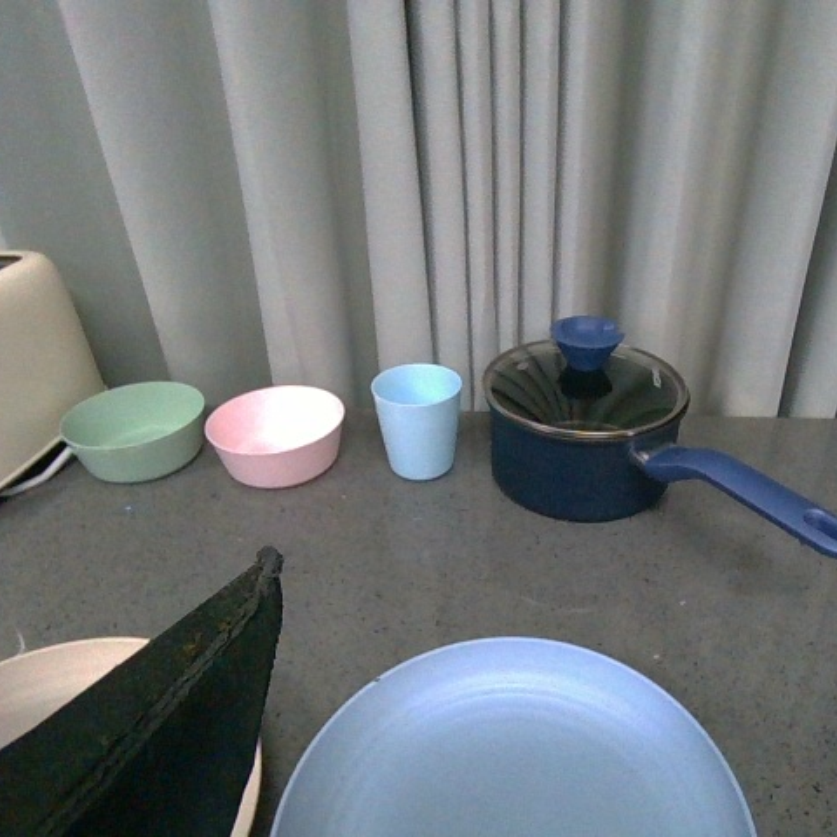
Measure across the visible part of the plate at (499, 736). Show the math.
True size ≈ 20.5 cm
Opposite edges: (316, 737), (708, 737)
Apparent size = 708 - 316 = 392 px
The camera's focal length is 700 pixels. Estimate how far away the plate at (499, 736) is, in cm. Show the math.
Distance from the camera = focal length × true size / apparent size = 700 × 20.5 / 392 = 36.6 cm
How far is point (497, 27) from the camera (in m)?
0.526
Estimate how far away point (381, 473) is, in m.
0.618
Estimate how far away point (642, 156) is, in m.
0.613
